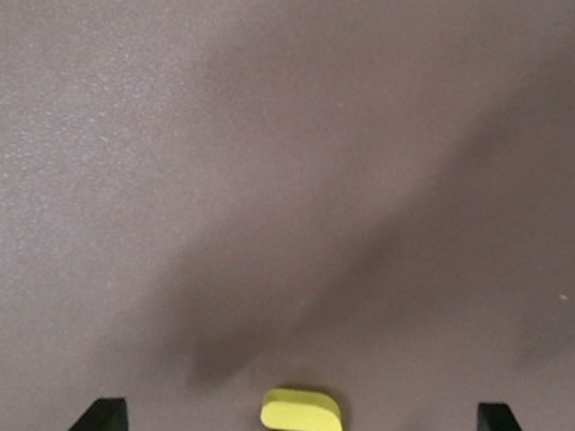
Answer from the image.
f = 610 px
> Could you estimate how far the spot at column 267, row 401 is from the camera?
178 mm
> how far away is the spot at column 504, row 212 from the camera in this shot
167 mm
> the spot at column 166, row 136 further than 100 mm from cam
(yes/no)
yes
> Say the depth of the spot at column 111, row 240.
175 mm
